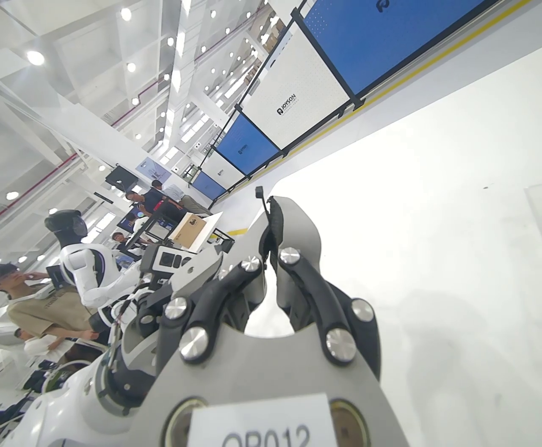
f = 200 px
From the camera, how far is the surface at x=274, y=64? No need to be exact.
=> ~2.2 metres.
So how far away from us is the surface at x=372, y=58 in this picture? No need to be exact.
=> ~1.8 metres.
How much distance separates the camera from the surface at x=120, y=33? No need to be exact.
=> ~3.2 metres.
